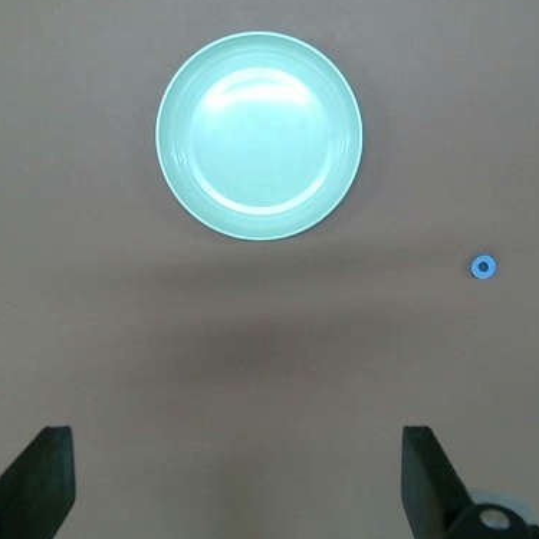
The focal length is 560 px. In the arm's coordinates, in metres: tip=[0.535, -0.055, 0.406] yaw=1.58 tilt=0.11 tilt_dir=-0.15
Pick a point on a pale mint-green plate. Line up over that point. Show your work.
Pale mint-green plate: pixel (259, 127)
Going straight down, the gripper lands at: (271, 213)
Error right in the image: about -0.010 m
Error up in the image: about 0.085 m
Image right, in the arm's axes = (cos(yaw), sin(yaw)) = (cos(1.58), sin(1.58)) = (-0.009, 1.000)
Image up, in the arm's axes = (-sin(yaw), cos(yaw)) = (-1.000, -0.009)
Move = error right * image right + error up * image up = -0.010 * (-0.009, 1.000) + 0.085 * (-1.000, -0.009) = (-0.085, -0.011) m
Target = tip + move = (0.535, -0.055) + (-0.085, -0.011) = (0.450, -0.066) m
Distance to move = sqrt((-0.085)^2 + (-0.011)^2) = 0.086 m
Already lined up (within 0.02 m)? 0.086 >= 0.02, so no
